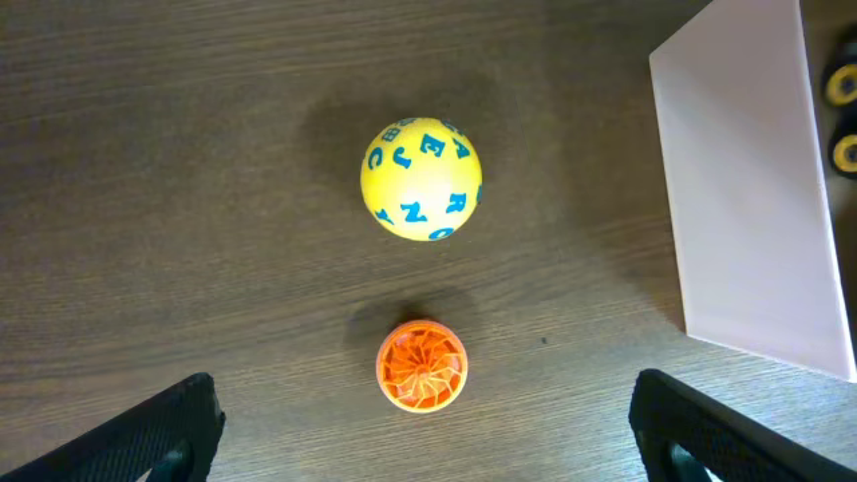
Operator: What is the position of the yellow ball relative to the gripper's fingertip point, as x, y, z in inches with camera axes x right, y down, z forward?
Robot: (-0.1, -2.6, 4.5)
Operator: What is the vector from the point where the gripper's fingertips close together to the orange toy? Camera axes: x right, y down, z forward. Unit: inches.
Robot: (-0.2, 1.4, 5.7)
